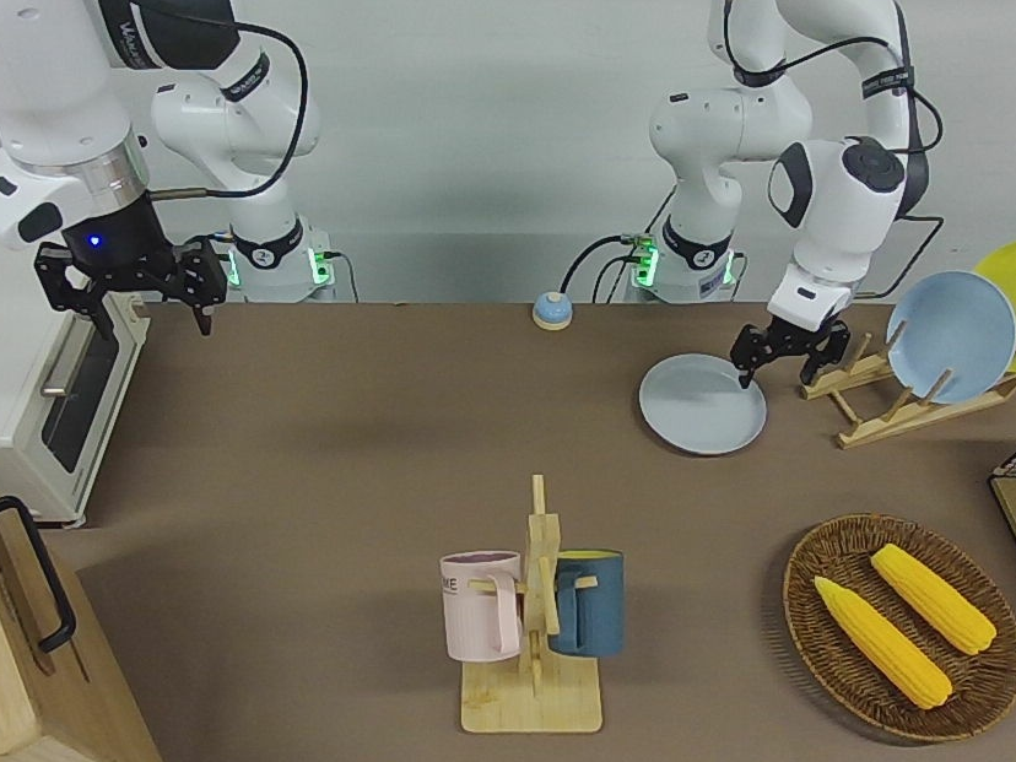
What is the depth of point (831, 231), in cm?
84.3
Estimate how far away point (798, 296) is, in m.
0.891
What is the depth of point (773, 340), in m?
0.991
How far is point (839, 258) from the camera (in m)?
0.863
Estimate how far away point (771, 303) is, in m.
0.898
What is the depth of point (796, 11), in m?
0.883
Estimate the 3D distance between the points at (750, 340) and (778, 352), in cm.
4.7
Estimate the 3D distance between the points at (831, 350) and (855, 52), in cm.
37.1
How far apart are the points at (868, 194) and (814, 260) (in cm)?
9.7
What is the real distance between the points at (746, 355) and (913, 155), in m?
0.297
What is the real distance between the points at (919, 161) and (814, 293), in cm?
19.8
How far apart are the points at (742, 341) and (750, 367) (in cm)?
4.0
